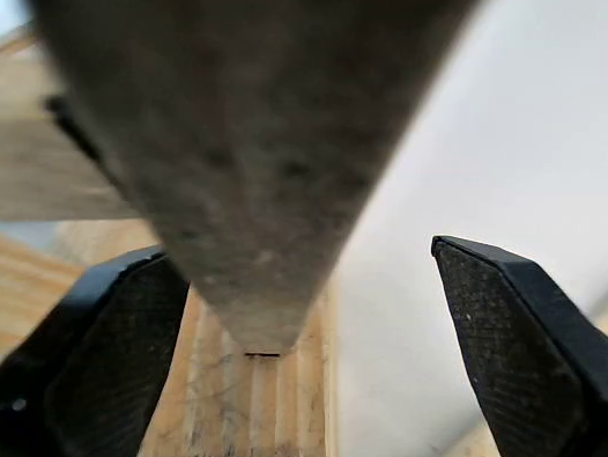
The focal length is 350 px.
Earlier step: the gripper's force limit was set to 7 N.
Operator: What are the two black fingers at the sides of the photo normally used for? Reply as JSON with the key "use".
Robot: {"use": "grasping objects"}
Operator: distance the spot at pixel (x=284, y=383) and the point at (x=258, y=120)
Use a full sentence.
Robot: Going straight from the spot at pixel (x=284, y=383) to the point at (x=258, y=120) covers 5.0 inches.
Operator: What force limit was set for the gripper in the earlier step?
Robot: 7 N
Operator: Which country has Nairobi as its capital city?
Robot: Nairobi is the capital city of Kenya.
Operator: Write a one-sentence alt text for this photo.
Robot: A blurry greyish post looms close to the camera above a wood-grained surface, with a dark finger on either side.
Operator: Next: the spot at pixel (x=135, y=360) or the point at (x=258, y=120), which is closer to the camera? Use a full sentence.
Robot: In the depth comparison of the spot at pixel (x=135, y=360) and the point at (x=258, y=120), the closer one is the point at (x=258, y=120).
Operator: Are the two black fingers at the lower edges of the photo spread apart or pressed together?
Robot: Spread apart
